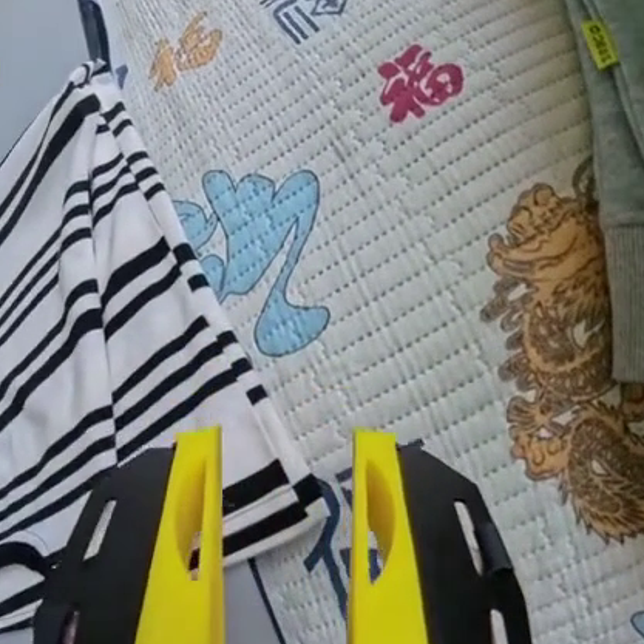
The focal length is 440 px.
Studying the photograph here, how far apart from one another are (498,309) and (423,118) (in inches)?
5.74

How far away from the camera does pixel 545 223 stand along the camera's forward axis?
258mm

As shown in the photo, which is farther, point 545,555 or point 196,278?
point 196,278

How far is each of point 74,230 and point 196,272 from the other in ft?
0.46

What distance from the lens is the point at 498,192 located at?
27.3cm

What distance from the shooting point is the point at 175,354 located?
31.1 centimetres

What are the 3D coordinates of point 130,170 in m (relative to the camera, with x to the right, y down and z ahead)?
(-0.161, -0.140, 0.361)

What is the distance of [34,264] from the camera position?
0.39m

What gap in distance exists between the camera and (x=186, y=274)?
324 millimetres

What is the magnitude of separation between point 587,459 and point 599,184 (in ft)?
0.52

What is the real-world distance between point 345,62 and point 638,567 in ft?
1.34

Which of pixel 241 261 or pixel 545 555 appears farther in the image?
pixel 241 261

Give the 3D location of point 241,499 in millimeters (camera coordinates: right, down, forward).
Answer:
(-55, 118, 275)

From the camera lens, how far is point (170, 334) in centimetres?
31.6

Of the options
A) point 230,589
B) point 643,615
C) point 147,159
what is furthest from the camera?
point 147,159

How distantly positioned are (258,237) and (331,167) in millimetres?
73

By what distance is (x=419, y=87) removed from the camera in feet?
1.01

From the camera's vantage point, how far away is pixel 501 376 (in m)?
0.25

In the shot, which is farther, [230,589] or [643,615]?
[230,589]

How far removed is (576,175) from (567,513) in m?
0.21

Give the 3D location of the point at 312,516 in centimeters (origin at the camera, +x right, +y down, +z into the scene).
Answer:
(-0.5, 12.2, 25.9)

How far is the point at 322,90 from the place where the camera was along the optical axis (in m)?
0.34

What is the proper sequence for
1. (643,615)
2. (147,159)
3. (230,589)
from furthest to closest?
(147,159), (230,589), (643,615)
